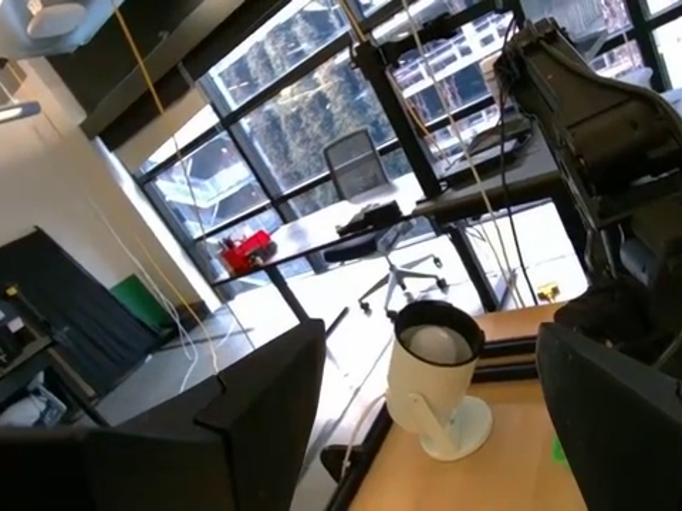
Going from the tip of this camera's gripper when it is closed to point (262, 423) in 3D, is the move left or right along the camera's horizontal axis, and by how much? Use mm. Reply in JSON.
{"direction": "left", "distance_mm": 33}

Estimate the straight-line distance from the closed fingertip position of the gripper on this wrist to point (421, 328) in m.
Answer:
0.465

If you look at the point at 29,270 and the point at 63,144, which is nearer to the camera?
the point at 29,270

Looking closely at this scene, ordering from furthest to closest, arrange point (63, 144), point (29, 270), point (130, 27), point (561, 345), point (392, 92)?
point (63, 144) > point (29, 270) > point (130, 27) > point (392, 92) > point (561, 345)

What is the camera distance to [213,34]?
12.463 ft

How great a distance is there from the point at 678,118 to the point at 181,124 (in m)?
4.545

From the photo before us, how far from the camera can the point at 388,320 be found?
306.6 cm

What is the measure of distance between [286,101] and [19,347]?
8.322 feet

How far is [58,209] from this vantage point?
15.073 ft

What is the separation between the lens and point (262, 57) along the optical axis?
3792 mm

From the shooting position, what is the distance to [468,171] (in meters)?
1.094

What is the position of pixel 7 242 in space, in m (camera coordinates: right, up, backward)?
(-2.861, 0.114, -4.242)

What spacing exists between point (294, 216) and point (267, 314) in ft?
3.115

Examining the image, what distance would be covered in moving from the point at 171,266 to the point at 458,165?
455.4 cm

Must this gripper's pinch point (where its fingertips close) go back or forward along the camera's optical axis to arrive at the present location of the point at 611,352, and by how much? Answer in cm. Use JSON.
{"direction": "back", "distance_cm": 2.6}

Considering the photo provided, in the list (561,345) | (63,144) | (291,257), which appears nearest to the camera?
(561,345)

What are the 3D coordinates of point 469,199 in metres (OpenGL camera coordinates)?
(0.289, 0.125, -1.007)

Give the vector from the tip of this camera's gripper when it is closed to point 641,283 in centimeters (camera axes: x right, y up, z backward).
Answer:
(19.0, 0.1, -19.4)

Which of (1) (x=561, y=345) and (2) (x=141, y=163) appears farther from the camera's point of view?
(2) (x=141, y=163)

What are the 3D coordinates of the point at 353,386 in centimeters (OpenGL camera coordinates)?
(7.3, -73.7, -257.5)

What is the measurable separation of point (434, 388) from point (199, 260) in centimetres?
502.5

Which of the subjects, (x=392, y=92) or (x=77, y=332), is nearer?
(x=392, y=92)

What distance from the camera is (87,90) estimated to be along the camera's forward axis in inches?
176.79

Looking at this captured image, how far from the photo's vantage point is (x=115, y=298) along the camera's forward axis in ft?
16.013

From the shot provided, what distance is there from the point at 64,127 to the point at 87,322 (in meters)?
1.908

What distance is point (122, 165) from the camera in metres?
4.985

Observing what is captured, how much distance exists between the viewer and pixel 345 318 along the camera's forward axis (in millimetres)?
3470
